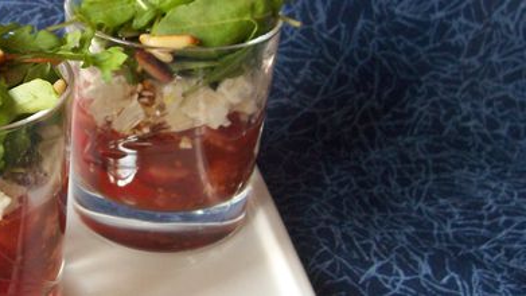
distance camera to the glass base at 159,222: 48.7 cm
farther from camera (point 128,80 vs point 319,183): Point 319,183
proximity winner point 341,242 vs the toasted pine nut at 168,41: The toasted pine nut at 168,41
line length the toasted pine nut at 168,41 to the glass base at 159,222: 7.7 cm
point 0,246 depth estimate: 39.5 cm
